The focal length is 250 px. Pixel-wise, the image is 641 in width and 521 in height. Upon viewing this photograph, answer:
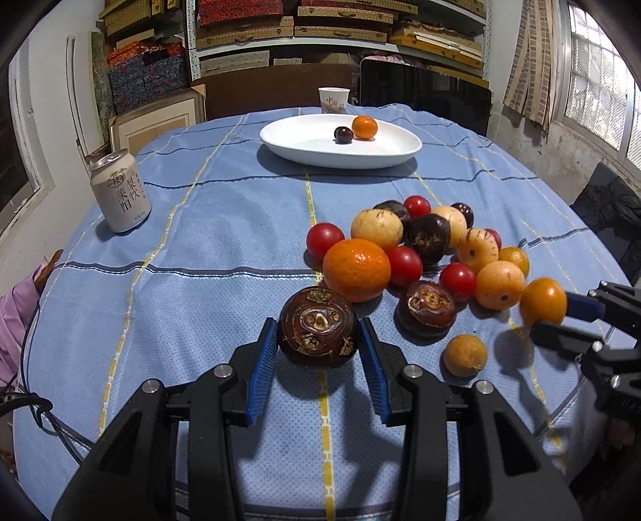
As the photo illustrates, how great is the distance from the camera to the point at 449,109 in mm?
1175

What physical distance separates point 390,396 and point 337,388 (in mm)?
66

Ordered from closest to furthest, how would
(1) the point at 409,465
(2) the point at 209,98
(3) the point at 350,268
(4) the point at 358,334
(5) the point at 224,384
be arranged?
(1) the point at 409,465
(5) the point at 224,384
(4) the point at 358,334
(3) the point at 350,268
(2) the point at 209,98

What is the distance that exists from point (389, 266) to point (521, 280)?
105 mm

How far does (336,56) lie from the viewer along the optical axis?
1.053m

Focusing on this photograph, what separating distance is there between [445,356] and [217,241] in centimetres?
20.4

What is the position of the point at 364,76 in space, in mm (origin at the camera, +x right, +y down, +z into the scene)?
(257, -1014, 1031)

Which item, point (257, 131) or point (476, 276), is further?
point (257, 131)

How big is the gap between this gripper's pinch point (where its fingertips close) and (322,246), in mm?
70

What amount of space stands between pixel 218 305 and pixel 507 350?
0.214m

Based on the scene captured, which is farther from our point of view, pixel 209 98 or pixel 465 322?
pixel 209 98

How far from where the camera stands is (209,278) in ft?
0.601

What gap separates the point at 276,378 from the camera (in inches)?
5.13

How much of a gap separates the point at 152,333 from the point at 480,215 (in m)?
0.357

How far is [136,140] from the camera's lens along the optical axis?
0.997 m

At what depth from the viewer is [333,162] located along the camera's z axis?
27.8cm

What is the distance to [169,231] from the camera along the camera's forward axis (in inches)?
8.83

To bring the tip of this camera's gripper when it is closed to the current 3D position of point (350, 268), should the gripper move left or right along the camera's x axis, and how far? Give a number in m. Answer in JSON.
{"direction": "right", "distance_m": 0.021}

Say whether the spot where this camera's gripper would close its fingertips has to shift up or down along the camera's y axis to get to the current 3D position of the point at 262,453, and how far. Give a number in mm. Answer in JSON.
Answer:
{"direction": "down", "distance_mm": 63}

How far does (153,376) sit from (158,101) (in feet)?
4.925

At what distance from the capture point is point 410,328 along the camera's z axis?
0.145 meters

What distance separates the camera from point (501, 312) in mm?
157

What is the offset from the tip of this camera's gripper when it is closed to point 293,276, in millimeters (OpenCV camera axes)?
(-17, -26, 57)

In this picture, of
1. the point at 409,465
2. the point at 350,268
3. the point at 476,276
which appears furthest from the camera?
the point at 476,276

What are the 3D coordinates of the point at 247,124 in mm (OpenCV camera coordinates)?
(-169, -342, 516)

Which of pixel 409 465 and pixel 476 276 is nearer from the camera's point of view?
pixel 409 465

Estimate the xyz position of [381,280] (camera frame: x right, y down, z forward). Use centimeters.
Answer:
(4.1, 1.0, 15.3)
